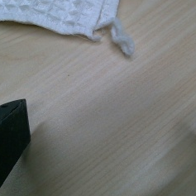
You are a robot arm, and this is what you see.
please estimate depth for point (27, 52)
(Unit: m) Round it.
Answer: 0.13 m.
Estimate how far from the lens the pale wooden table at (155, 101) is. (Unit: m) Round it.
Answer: 0.11 m.
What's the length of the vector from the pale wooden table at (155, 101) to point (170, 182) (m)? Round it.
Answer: 0.04 m.
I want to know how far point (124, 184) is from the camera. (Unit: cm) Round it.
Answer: 9 cm.
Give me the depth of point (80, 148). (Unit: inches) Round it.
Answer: 4 in.
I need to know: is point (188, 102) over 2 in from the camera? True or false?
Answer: True.
